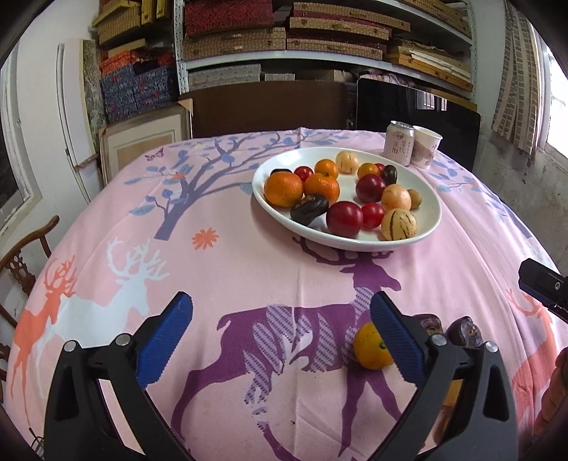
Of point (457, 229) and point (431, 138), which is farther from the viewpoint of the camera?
point (431, 138)

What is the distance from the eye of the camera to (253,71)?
92.0 centimetres

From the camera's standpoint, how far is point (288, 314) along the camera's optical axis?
168mm

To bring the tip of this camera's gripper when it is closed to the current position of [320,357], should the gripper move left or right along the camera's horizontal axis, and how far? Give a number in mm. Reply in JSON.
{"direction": "right", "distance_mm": 29}

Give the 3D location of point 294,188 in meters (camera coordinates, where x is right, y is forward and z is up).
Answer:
(0.016, 0.241, 0.051)

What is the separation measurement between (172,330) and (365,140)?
0.59 meters

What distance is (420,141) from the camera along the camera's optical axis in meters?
0.36

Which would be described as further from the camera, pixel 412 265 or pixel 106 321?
pixel 412 265

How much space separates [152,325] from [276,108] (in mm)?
1152

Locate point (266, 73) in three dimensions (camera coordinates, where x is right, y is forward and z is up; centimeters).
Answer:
(-7.8, 94.5, 86.1)

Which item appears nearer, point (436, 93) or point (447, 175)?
point (447, 175)

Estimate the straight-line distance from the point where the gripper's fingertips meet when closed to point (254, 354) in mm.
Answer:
59

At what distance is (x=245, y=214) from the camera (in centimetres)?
26.9

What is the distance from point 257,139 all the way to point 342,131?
9.75 inches

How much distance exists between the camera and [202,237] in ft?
0.79

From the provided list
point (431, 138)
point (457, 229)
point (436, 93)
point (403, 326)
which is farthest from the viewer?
point (436, 93)

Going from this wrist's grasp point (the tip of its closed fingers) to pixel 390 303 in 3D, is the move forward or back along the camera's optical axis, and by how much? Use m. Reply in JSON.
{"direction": "back", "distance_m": 0.037}

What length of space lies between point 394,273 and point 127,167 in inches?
23.72

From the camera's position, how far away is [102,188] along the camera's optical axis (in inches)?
41.74

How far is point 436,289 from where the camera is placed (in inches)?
6.89

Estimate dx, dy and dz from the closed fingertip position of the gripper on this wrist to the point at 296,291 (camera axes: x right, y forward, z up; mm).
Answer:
(14, 55, -16)

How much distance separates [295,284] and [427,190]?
0.24 metres

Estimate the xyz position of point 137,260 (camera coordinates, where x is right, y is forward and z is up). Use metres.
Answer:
(-0.165, 0.212, -0.030)

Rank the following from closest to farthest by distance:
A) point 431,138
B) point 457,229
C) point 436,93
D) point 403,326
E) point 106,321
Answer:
1. point 403,326
2. point 106,321
3. point 457,229
4. point 431,138
5. point 436,93

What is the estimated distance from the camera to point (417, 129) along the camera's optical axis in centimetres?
35.6

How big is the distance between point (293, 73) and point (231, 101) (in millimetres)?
404

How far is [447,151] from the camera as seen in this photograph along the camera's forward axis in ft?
3.34
